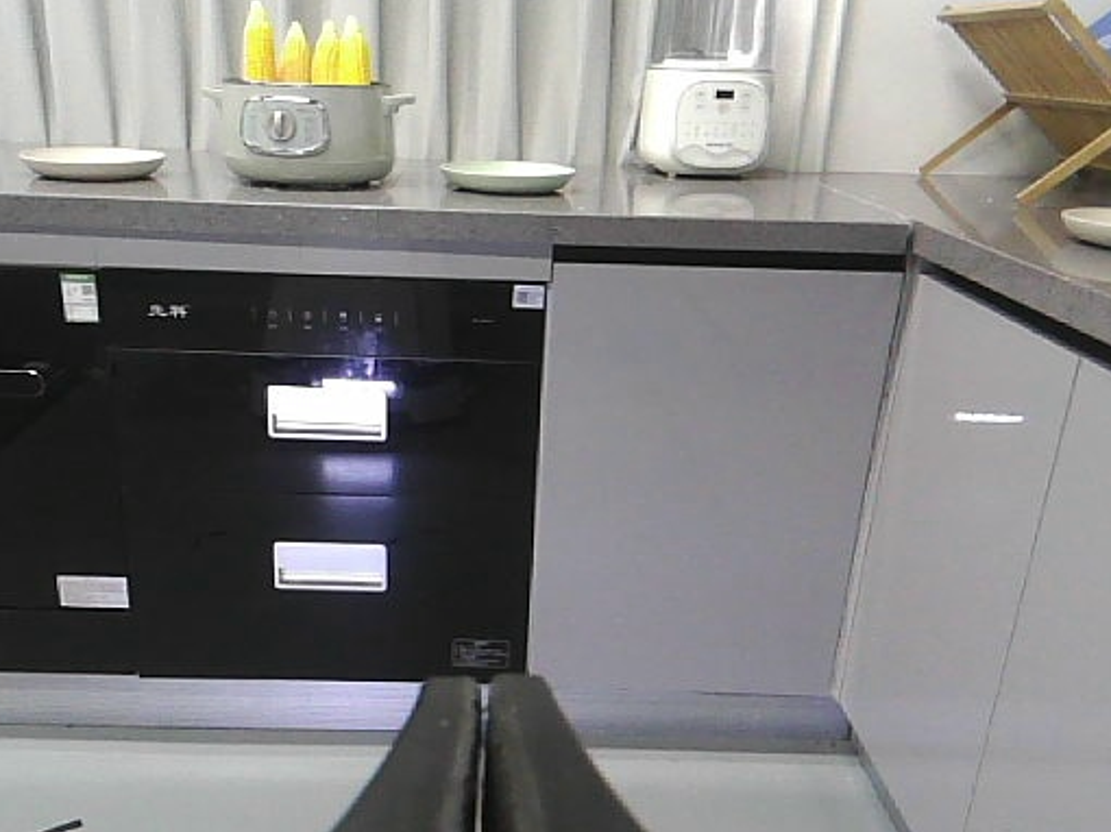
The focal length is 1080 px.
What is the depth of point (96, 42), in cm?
190.3
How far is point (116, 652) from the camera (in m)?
1.652
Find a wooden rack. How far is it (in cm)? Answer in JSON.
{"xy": [1046, 62], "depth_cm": 158.2}
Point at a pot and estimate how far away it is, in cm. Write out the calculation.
Position in the image: (286, 133)
Edge pixels: (220, 132), (392, 134)
Span in the image = sqrt((392 - 220)^2 + (134 - 132)^2) = 172 px
Real span: about 23.5 cm
Depth = focal length * real span / span in the image = 1080 * 23.5 / 172 = 147.6 cm
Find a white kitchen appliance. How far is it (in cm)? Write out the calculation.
Position in the image: (709, 83)
Edge pixels: (643, 87), (770, 87)
Span in the image = 770 - 643 = 127 px
Real span: about 20.5 cm
Depth = focal length * real span / span in the image = 1080 * 20.5 / 127 = 174.3 cm
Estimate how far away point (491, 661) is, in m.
1.659
